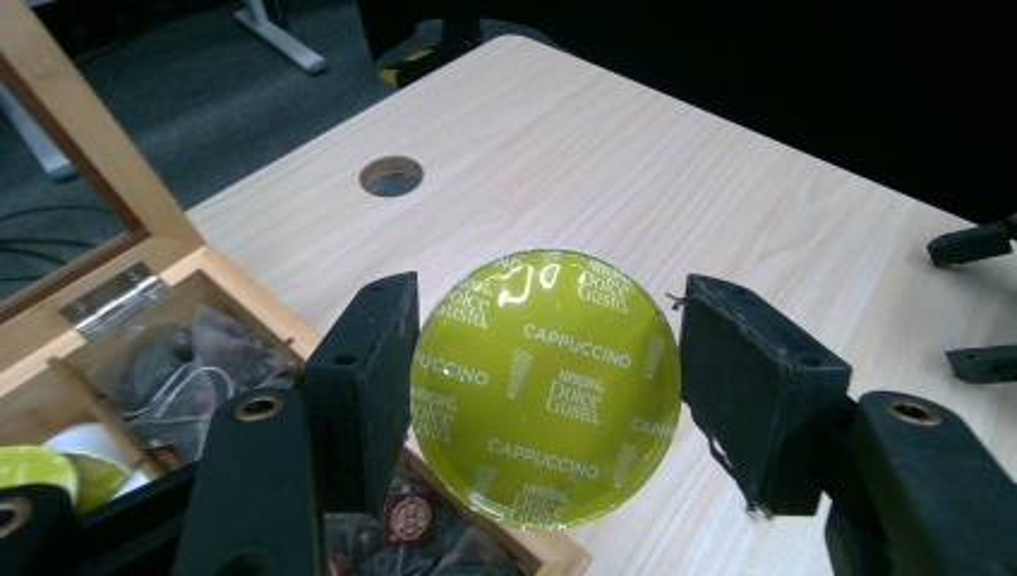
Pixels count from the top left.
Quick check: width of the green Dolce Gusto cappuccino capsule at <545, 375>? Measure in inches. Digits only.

2

